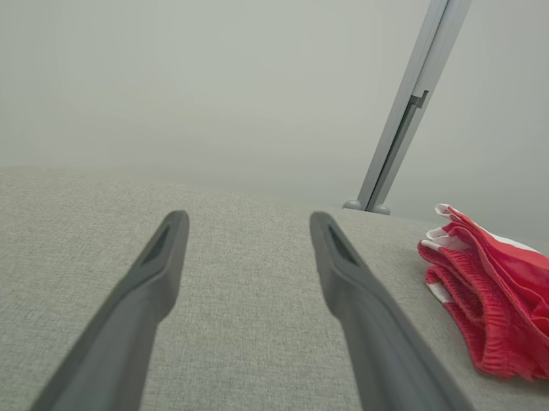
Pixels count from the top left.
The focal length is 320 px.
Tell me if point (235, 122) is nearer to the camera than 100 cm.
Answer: yes
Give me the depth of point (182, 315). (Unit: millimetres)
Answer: 232 mm
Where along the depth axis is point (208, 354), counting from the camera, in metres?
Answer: 0.210 m
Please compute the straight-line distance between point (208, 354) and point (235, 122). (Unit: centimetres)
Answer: 53.5 cm
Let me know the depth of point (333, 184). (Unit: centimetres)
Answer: 74.0 cm
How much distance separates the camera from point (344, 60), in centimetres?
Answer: 61.3 cm
